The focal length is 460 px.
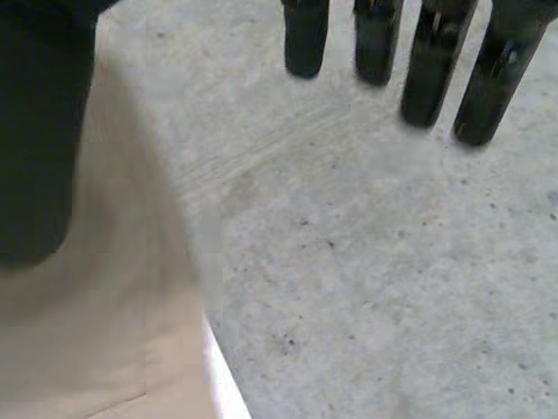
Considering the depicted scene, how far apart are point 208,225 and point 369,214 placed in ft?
0.625

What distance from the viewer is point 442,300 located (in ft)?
1.590

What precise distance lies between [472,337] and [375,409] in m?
0.129

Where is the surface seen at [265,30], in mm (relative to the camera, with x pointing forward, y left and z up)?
(579, 17, 222)

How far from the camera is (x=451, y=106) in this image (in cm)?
51.6

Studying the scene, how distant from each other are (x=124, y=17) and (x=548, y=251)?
592 millimetres

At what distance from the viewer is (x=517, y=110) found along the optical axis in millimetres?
503

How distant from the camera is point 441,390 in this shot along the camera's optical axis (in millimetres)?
469

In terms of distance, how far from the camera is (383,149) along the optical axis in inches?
20.68

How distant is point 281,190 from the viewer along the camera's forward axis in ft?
1.773

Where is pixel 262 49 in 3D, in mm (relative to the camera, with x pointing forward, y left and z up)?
(576, 20, 198)

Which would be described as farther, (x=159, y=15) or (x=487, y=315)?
(x=159, y=15)

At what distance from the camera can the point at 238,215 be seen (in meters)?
0.546

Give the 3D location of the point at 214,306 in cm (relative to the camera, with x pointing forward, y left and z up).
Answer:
(53.2, 7.6, -11.4)

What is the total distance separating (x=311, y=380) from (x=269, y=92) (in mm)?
341

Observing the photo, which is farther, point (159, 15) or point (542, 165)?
point (159, 15)

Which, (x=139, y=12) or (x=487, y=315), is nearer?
(x=487, y=315)

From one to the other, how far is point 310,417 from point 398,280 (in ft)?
0.588

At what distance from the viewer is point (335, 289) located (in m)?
0.509

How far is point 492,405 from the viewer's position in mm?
457

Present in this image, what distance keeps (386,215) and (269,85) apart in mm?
213
